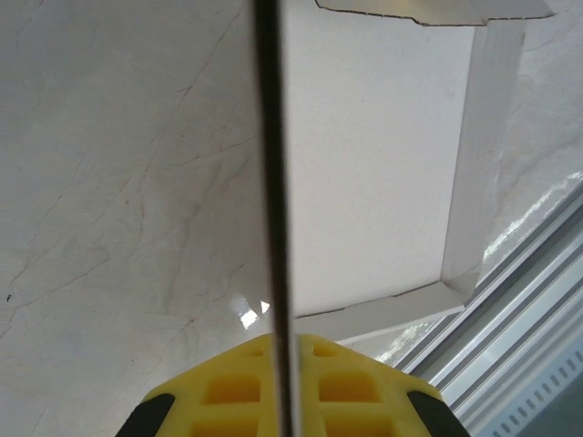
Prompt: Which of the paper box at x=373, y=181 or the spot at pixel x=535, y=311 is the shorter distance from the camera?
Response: the paper box at x=373, y=181

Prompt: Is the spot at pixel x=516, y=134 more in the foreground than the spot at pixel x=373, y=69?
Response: no

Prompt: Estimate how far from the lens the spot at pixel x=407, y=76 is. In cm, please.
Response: 22.3 cm

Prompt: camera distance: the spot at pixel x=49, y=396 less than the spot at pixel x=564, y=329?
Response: yes

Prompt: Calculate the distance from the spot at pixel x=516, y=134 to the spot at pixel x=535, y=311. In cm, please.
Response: 16.1 cm

